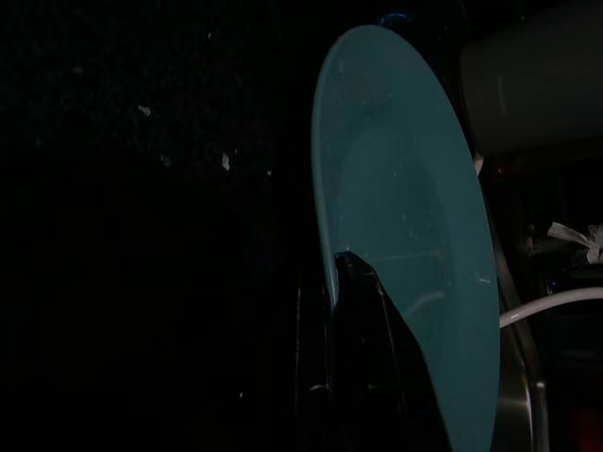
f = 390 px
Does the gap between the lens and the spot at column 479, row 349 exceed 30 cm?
Nope.
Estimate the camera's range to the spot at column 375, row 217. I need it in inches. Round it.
6 in.
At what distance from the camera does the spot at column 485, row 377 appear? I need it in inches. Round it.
8 in.
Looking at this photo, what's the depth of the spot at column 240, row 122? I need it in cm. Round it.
12 cm.
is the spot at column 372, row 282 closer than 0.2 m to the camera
Yep.
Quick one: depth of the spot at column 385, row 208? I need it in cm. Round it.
17 cm.
